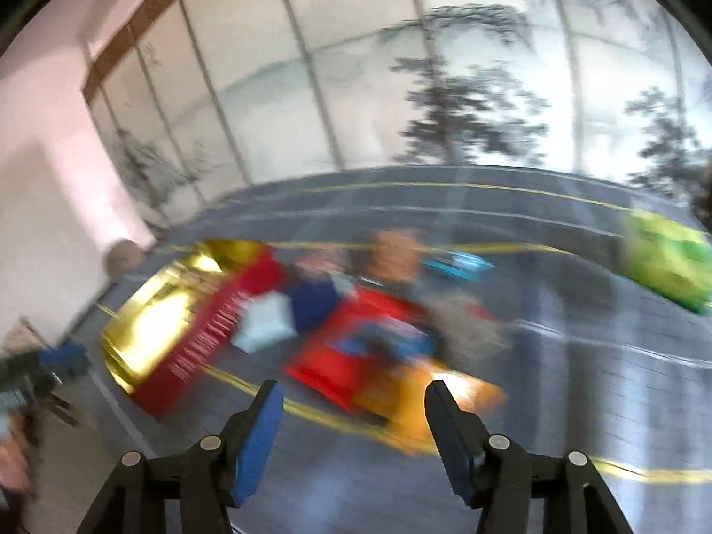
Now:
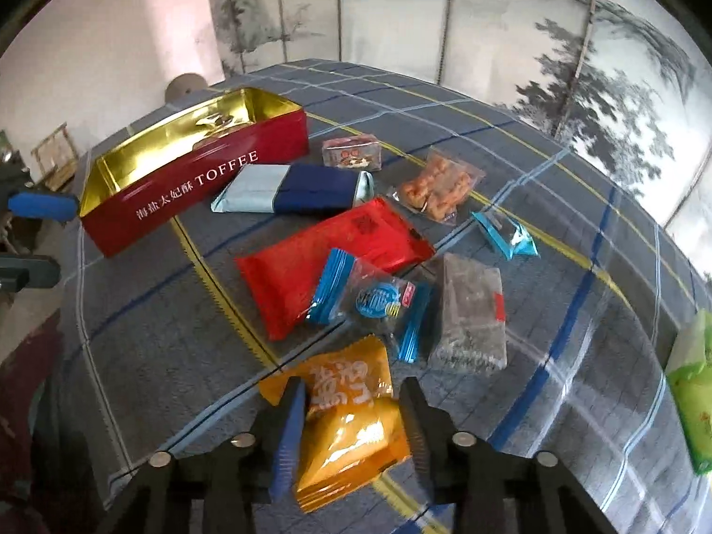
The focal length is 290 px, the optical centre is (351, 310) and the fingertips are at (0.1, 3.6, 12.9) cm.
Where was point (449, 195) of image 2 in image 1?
[402, 258]
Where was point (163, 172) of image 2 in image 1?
[180, 337]
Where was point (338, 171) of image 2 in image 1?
[313, 279]
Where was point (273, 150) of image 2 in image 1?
[258, 286]
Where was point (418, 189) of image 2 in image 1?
[379, 266]
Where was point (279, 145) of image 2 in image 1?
[260, 279]
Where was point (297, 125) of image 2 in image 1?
[267, 259]
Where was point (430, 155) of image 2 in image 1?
[373, 236]
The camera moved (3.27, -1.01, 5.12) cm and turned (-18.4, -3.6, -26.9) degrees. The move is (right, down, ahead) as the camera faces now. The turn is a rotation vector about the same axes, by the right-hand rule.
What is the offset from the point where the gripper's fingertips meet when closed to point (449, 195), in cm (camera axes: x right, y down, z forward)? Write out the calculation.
In image 1: (402, 258)
Lens distortion: too large to triangulate
Estimated depth ~ 20.1 cm
Right of the camera ~ 7.5 cm
Down from the camera ~ -8.9 cm
From the fingertips = (right, down, depth) - fingertips = (7.5, -8.9, 20.1) - (0.1, 3.6, 12.9) = (7.4, -12.5, 7.2) cm
Between the fingers? no
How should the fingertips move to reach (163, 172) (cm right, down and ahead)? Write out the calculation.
In image 1: (180, 337)
Lens distortion: too large to triangulate
Estimated depth ~ 18.0 cm
Right of the camera ~ -15.3 cm
Down from the camera ~ -11.3 cm
From the fingertips = (right, down, depth) - fingertips = (-15.3, -11.3, 18.0) - (0.1, 3.6, 12.9) = (-15.4, -14.9, 5.1) cm
Between the fingers? no
